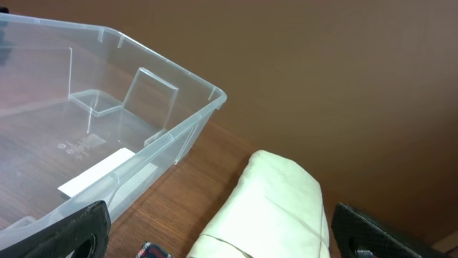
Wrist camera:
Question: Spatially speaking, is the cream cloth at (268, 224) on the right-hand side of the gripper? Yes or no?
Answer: Yes.

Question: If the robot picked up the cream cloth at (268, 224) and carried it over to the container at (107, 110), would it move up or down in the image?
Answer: Up.

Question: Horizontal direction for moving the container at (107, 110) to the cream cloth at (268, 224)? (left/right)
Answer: Right.

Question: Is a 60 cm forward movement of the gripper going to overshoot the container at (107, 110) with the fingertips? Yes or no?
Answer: Yes.

